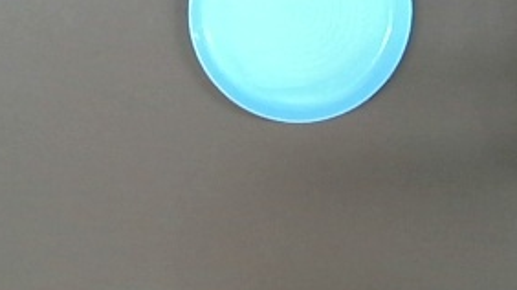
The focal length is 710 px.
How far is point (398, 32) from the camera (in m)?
0.599
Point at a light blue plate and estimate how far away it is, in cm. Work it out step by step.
Pixel: (299, 2)
Edges: (189, 11), (411, 11)
Apparent size = 411 - 189 = 222 px
True size: about 18.7 cm
Distance from the camera = focal length * true size / apparent size = 710 * 18.7 / 222 = 59.8 cm
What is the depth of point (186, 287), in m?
0.654
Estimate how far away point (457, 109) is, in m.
0.619
